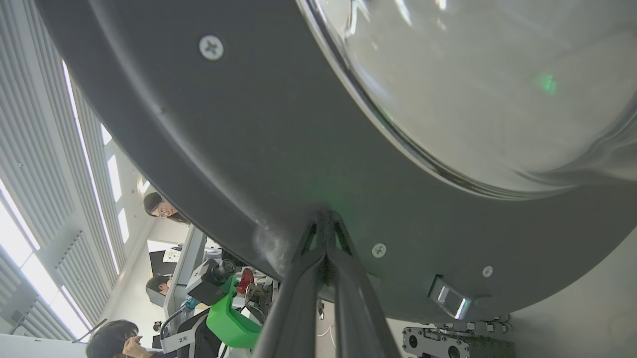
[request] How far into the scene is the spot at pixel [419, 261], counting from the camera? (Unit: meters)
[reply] 0.131
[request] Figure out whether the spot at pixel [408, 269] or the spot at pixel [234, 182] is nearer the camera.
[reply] spot at pixel [234, 182]
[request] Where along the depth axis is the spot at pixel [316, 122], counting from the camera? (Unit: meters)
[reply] 0.107
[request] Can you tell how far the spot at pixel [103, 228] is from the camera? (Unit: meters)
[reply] 2.679
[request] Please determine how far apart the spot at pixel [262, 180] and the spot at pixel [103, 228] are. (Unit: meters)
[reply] 3.527
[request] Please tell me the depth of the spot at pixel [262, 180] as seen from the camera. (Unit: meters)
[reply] 0.103
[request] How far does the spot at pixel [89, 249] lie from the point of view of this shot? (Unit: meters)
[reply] 2.527
